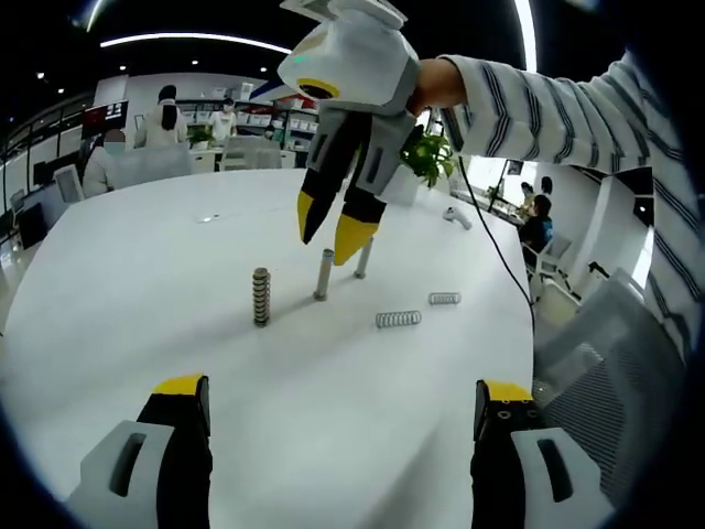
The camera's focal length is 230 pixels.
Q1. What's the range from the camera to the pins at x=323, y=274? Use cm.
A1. 24.6 centimetres

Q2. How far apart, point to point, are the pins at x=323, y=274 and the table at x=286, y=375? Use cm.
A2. 11.3 centimetres

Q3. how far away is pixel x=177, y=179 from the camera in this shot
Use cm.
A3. 69.3 centimetres

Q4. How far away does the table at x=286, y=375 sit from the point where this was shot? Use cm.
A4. 17.0 centimetres

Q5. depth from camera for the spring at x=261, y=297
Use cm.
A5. 19.1 centimetres

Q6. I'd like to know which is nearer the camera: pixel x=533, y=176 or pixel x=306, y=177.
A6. pixel x=306, y=177

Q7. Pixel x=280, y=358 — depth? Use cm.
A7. 18.3 centimetres

